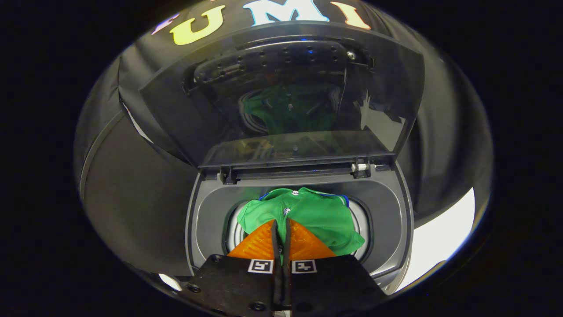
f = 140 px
Q: Is the washing machine at (211,211) nearer the camera than point (254,79), or is it the reverse?
A: point (254,79)
Q: Which is closer to where the photo was taken from, point (278,182) or point (312,146)?
A: point (312,146)
Q: Point (175,137) or point (374,127): which one is nearer the camera?
A: point (374,127)
